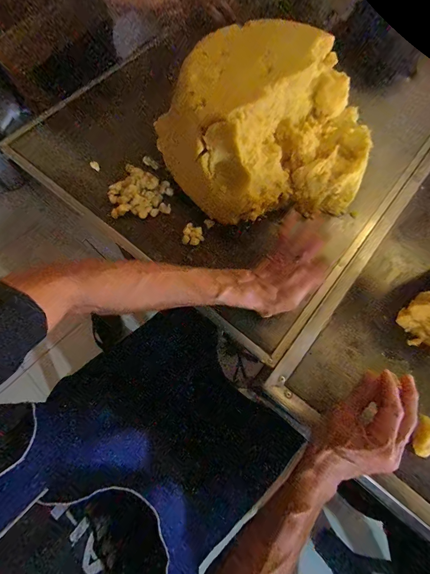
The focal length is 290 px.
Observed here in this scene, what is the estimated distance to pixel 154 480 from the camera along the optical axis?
36.7 centimetres

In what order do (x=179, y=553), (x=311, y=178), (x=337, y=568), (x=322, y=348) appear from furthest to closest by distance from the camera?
1. (x=337, y=568)
2. (x=311, y=178)
3. (x=322, y=348)
4. (x=179, y=553)

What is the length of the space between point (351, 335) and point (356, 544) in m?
0.839

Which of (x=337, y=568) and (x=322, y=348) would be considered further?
(x=337, y=568)

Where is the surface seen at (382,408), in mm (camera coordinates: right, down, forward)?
(189, 137, 331)

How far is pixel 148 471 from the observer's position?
37.0 centimetres

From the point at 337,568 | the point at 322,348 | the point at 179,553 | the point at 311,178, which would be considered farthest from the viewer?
the point at 337,568

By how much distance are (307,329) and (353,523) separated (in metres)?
0.862

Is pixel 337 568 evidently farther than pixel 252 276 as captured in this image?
Yes

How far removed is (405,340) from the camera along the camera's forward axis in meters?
0.439

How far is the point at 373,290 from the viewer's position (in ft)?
1.521

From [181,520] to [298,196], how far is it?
0.493m

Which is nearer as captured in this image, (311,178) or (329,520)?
(311,178)

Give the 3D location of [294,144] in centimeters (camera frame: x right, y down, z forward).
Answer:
(12.8, -22.9, 47.0)

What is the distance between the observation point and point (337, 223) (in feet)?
1.681

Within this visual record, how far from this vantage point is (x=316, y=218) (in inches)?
20.16

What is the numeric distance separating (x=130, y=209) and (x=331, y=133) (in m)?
0.371

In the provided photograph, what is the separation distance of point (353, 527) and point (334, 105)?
114.6 centimetres

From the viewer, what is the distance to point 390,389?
33.7 centimetres

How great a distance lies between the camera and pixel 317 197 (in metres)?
0.501

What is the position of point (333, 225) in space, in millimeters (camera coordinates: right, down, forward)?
(206, -107, 510)

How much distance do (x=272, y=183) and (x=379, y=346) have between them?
299 mm

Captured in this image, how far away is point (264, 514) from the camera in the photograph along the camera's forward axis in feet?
1.145
